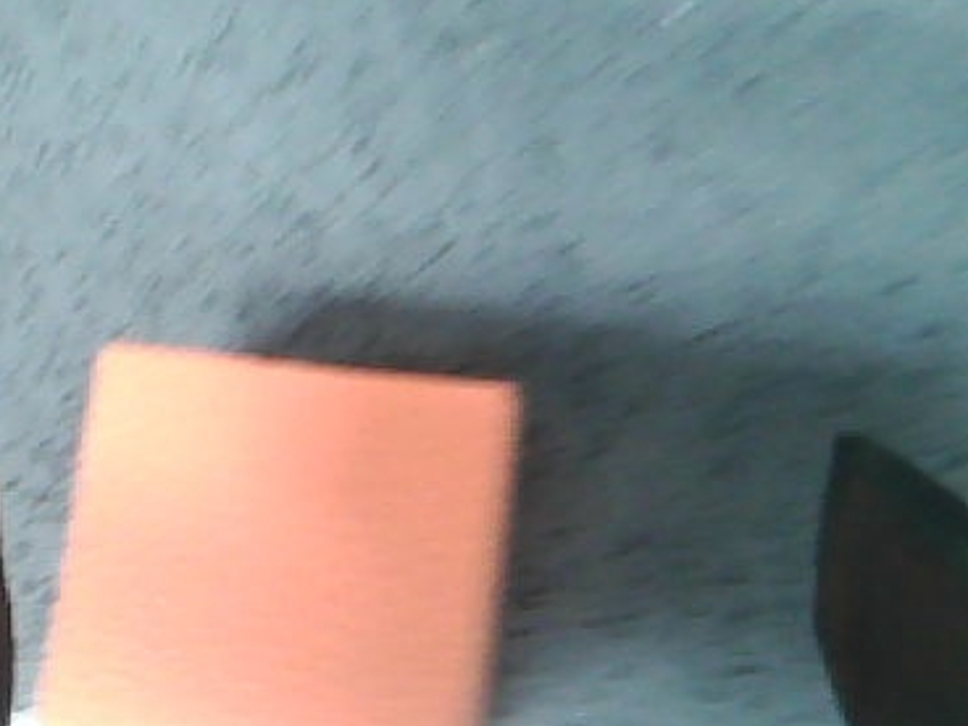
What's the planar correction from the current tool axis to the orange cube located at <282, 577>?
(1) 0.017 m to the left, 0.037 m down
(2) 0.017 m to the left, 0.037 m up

(1) 0.017 m to the left, 0.037 m down

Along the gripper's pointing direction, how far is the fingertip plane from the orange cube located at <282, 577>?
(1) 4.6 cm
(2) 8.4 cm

(1) 4.6 cm

